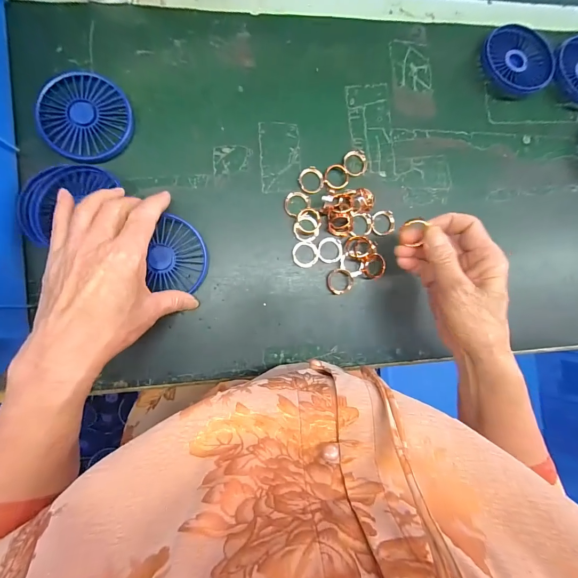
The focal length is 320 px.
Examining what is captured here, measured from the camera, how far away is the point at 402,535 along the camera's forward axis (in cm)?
16.9

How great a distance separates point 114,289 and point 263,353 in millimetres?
162

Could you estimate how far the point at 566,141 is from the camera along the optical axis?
39.2 cm

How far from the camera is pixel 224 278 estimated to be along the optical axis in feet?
1.110

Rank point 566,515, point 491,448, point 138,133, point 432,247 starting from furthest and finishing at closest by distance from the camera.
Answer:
point 138,133 > point 432,247 > point 491,448 > point 566,515

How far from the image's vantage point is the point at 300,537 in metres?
0.156

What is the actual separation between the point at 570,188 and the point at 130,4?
543 millimetres

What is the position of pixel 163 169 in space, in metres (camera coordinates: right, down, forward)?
(-0.131, -0.125, 0.331)

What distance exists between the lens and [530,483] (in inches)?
7.57

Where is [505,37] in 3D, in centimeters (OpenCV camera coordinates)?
(25.6, -29.7, 37.4)

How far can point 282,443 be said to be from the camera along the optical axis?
0.214 metres

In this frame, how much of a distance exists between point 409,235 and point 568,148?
0.278 metres

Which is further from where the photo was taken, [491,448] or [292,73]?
[292,73]

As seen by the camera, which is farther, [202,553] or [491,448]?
[491,448]

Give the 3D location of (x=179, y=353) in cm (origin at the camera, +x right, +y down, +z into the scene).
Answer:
(-11.3, 6.7, 32.7)

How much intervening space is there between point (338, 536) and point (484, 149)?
421 millimetres

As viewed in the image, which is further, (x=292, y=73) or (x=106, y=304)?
(x=292, y=73)

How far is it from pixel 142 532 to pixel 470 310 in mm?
271

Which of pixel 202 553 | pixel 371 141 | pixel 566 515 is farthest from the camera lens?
pixel 371 141

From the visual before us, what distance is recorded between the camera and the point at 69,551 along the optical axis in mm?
150

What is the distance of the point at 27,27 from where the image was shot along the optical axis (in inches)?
12.40

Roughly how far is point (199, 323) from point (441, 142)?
34.6 centimetres

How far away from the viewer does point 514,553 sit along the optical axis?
175 mm
